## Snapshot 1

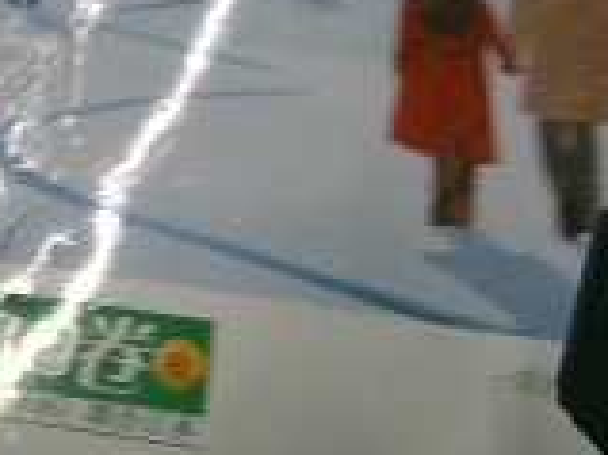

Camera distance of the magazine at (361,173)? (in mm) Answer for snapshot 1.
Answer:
137
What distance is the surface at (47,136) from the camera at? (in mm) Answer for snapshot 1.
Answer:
127
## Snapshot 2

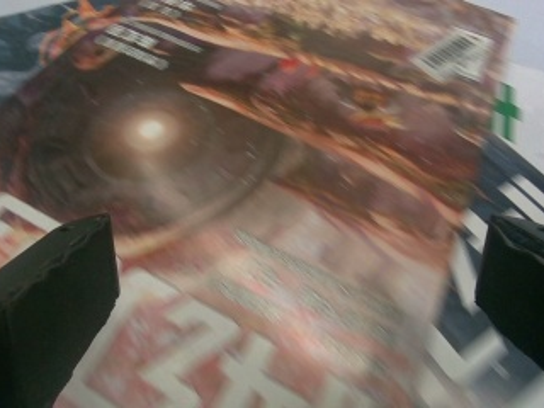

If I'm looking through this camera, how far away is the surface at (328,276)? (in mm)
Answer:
121
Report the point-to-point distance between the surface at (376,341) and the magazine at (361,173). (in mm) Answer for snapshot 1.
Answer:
27
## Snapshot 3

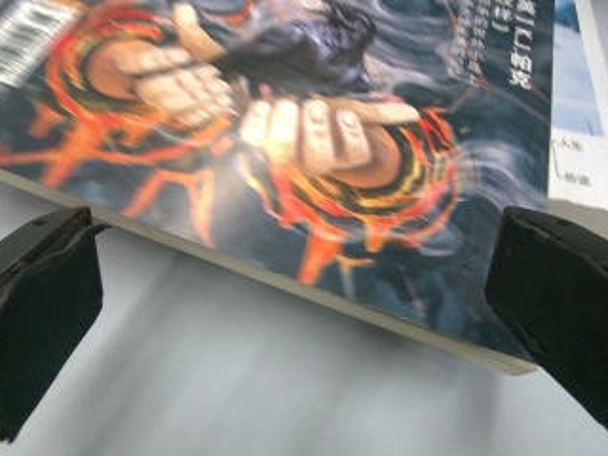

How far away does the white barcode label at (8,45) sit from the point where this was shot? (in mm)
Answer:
107
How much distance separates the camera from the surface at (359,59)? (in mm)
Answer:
135
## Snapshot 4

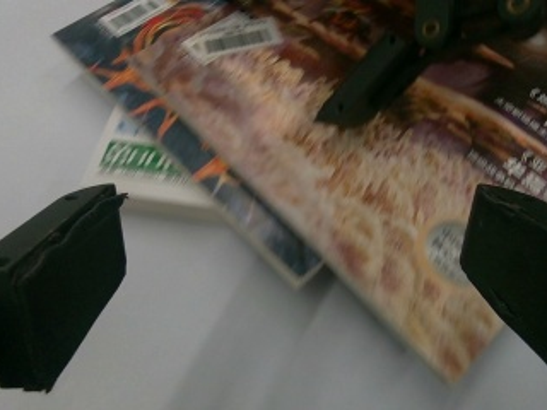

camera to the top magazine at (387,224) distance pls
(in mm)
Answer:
137
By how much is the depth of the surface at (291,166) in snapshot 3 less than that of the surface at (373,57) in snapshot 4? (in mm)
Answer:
20
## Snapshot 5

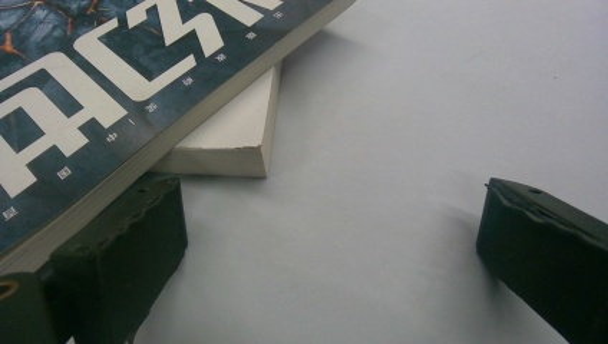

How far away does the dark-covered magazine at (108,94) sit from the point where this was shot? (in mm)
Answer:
92
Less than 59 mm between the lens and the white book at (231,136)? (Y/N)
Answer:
N.
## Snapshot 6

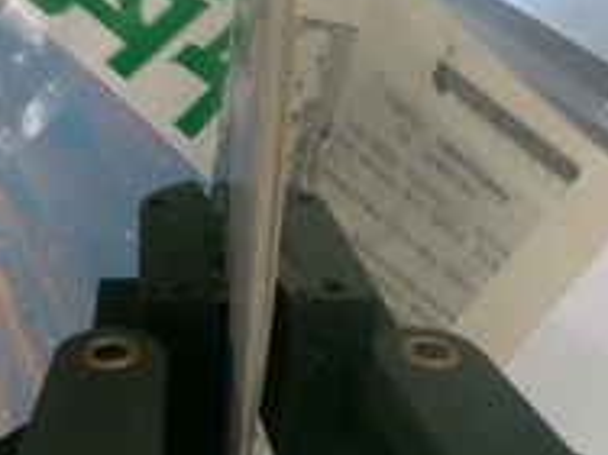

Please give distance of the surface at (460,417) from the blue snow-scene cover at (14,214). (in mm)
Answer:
142
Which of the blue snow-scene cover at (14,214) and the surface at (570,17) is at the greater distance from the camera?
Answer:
surface at (570,17)
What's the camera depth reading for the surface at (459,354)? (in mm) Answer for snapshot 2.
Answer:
118
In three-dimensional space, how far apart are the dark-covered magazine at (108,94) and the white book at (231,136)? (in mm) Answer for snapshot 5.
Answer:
39
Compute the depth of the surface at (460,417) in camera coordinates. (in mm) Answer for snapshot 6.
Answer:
65
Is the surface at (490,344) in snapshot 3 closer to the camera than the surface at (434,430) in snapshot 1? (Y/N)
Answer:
Y.
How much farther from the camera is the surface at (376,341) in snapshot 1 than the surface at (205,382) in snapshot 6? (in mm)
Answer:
46
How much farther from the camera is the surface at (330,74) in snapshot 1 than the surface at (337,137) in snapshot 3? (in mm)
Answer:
28
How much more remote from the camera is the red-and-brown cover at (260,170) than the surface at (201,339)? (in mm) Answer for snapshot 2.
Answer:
32
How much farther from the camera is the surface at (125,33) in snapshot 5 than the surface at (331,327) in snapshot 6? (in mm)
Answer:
25
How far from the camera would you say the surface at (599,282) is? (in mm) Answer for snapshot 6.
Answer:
393
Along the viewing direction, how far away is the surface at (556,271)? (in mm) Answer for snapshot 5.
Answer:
63
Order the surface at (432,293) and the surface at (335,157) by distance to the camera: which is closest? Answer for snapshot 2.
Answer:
surface at (432,293)
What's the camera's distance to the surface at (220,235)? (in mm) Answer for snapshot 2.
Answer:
126
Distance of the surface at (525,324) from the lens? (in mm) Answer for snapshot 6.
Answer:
199
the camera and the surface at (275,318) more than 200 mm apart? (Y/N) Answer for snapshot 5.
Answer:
N.
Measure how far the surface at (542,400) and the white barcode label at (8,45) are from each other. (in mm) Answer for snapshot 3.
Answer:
184
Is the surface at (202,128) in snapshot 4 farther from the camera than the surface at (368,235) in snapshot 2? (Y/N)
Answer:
Y.
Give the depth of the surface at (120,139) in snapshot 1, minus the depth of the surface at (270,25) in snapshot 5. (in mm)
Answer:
24
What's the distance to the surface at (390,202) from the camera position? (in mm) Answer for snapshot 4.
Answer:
141
